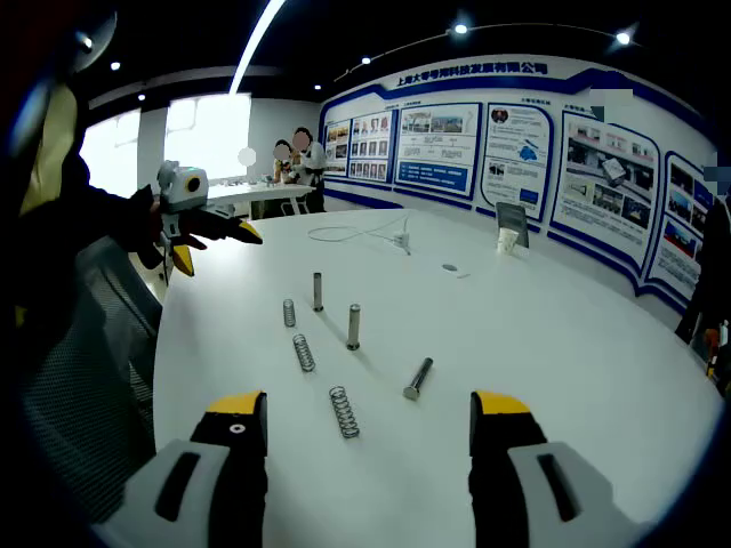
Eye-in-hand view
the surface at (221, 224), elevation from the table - 13 cm
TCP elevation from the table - 9 cm
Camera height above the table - 20 cm
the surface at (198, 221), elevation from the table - 14 cm
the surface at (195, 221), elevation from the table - 14 cm
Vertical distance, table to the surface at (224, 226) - 13 cm
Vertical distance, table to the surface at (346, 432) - 0 cm
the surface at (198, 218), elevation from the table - 14 cm
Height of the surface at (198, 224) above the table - 14 cm
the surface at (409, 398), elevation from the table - 0 cm
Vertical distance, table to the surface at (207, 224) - 13 cm
